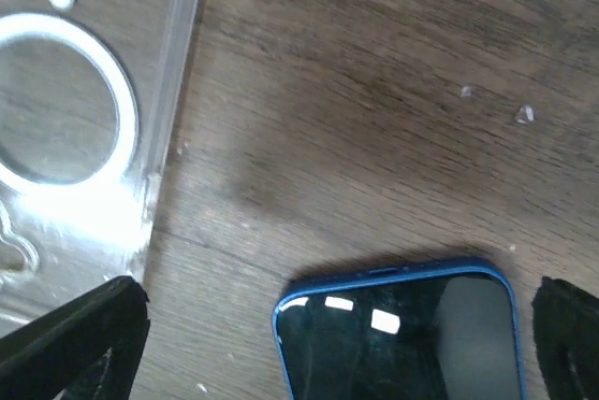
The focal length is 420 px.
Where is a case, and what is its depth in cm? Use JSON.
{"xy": [73, 224], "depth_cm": 13.2}
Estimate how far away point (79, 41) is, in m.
0.117
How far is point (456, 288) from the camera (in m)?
0.118
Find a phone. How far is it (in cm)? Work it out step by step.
Position in the image: (410, 337)
Edge pixels: (280, 357), (516, 331)
Apparent span = sqrt((516 - 280)^2 + (357 - 331)^2) = 237 px
Physical span: about 7.1 cm
Distance from the camera = focal length * physical span / apparent span = 420 * 7.1 / 237 = 12.6 cm
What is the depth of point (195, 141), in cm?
12.2
